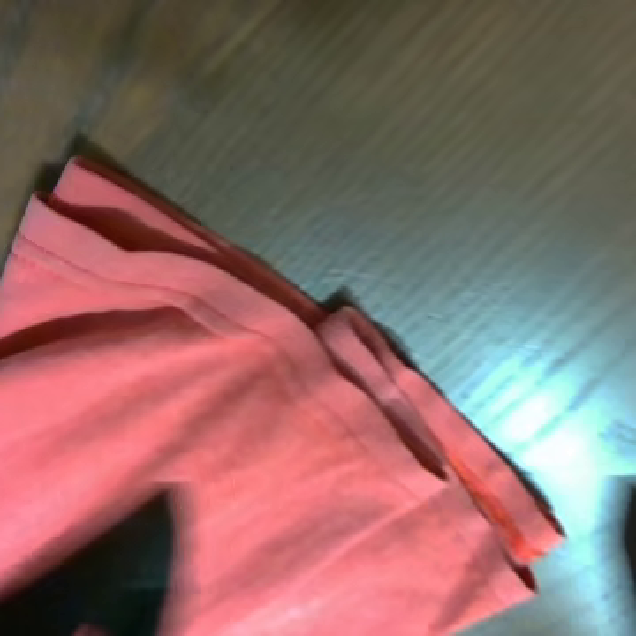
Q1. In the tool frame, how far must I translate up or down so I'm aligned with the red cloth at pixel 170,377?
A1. down by 1.0 inches

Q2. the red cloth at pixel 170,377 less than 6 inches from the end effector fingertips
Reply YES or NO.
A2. YES

